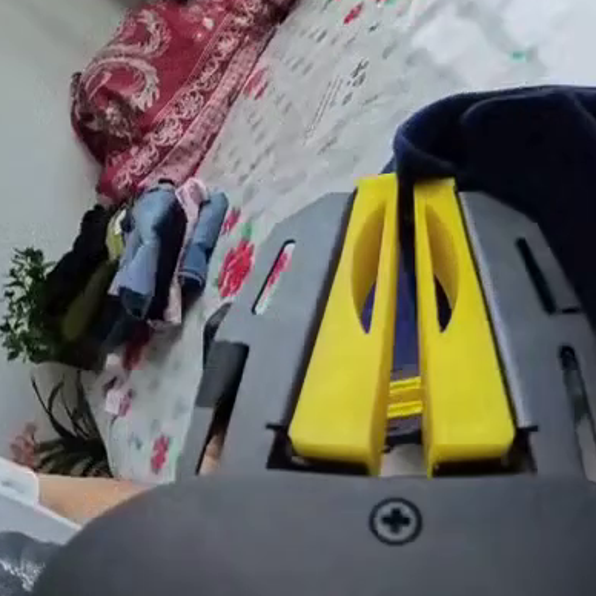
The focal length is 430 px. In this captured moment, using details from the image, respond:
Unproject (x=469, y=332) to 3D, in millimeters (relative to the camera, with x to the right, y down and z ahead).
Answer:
(30, 7, 74)

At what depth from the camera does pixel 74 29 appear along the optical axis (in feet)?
5.27

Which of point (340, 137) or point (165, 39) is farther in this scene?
point (165, 39)

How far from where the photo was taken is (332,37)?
3.159 ft

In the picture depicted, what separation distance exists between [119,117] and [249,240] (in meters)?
0.99

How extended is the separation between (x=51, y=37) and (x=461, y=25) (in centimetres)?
187.0

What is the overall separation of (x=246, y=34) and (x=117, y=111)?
1.896 ft

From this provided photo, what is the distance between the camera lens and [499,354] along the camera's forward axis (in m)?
0.07

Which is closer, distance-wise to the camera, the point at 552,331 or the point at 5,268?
the point at 552,331

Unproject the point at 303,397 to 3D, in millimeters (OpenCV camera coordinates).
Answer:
(1, 17, 73)

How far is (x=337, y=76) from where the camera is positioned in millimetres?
826

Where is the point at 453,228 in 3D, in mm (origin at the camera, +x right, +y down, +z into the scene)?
(35, -15, 92)

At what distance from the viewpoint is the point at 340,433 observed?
0.224ft

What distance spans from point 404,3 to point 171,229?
2.216ft

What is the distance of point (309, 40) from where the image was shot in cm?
110.2

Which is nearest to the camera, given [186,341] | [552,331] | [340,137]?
[552,331]

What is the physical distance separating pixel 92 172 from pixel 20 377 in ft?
2.95

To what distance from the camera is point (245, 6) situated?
1.45 metres

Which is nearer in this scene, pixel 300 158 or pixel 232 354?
pixel 232 354

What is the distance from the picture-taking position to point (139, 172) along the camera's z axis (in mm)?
1442

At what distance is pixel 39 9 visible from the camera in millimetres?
1505

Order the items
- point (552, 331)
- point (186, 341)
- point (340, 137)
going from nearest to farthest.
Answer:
point (552, 331)
point (340, 137)
point (186, 341)

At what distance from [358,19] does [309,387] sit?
104.8 centimetres
